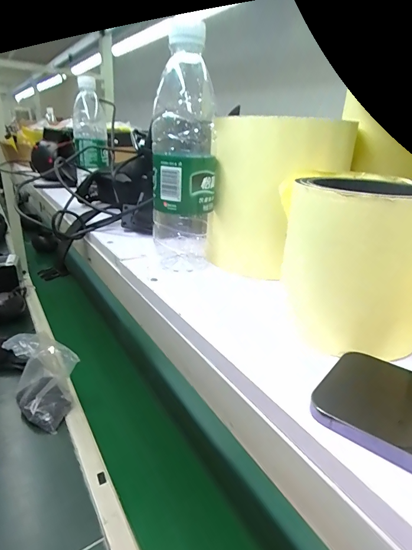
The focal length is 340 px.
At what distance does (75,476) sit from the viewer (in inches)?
25.85

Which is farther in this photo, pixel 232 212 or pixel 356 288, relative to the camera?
pixel 232 212

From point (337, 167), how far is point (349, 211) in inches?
5.67

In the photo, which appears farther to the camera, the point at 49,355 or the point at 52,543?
the point at 49,355

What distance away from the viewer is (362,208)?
0.638 ft

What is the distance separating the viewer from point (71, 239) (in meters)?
0.481

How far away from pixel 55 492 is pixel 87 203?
0.548 meters

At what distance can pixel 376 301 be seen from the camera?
8.40 inches

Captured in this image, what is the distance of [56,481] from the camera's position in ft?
2.122

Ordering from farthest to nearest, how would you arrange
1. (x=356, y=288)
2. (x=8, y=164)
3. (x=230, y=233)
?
(x=8, y=164) → (x=230, y=233) → (x=356, y=288)

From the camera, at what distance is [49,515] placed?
594 millimetres

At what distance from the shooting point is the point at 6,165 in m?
1.082

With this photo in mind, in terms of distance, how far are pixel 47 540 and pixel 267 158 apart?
0.678 meters

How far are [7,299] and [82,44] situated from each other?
89.5cm

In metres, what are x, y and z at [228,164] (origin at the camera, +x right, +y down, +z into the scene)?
(0.023, -0.110, 0.335)

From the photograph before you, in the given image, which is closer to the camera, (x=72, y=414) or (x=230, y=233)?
(x=230, y=233)

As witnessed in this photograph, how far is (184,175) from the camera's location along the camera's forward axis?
321 mm

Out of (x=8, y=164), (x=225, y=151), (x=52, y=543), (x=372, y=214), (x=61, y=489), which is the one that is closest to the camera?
(x=372, y=214)

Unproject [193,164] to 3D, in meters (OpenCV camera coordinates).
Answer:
(-0.012, -0.105, 0.322)

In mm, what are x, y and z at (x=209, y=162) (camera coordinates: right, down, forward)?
(3, -110, 333)

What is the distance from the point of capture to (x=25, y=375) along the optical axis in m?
0.829

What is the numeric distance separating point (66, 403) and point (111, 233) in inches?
20.44

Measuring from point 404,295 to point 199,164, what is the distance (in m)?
0.211
